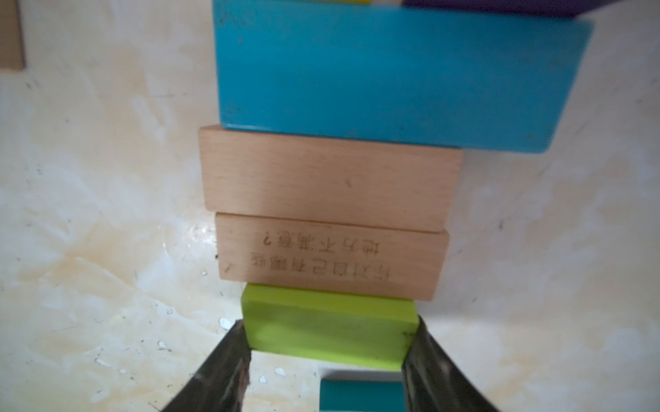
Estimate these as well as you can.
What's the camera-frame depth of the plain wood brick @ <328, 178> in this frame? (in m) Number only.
0.067
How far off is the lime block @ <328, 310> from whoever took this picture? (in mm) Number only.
78
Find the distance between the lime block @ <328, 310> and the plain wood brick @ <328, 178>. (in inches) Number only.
1.6
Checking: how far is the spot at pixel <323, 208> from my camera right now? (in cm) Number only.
7.0
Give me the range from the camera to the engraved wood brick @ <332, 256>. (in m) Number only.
0.075
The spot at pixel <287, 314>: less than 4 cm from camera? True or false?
False.
